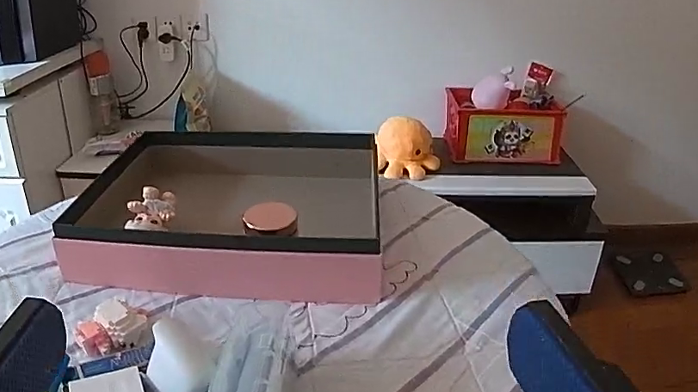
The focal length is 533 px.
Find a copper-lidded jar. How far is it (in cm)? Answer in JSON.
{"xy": [271, 220], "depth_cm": 43.1}
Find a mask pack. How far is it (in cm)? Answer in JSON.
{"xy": [250, 379], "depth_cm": 27.5}
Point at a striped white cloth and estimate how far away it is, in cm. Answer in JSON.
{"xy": [447, 341], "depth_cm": 35.8}
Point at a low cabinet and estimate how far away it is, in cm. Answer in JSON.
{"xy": [516, 195], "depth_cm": 125.4}
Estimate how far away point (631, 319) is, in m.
1.293
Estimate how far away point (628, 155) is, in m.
1.554
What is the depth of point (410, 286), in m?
0.426
